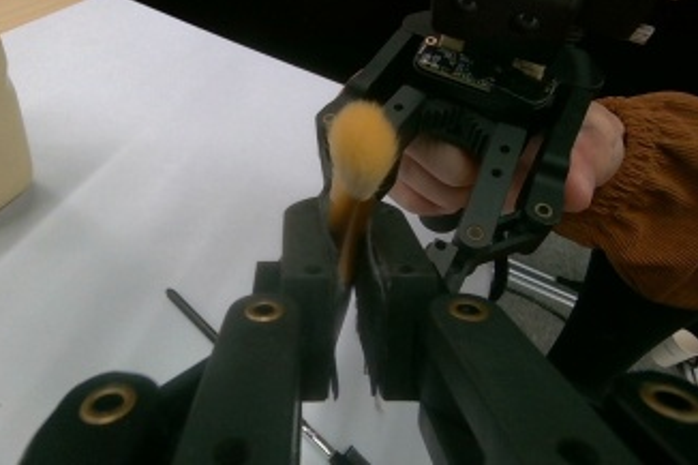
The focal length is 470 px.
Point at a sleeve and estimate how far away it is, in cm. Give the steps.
Pixel: (662, 219)
Edge pixels: (648, 296), (686, 94)
Span in pixels = √((686 − 648)² + (296 − 94)²) = 206 px
True span ≈ 11.0 cm
Depth = focal length × true span ÷ span in pixels = 470 × 11.0 ÷ 206 = 25.1 cm
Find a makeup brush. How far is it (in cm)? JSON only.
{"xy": [362, 144], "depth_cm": 7.8}
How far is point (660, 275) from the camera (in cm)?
24.6
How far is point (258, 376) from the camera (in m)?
0.057
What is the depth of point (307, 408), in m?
0.253
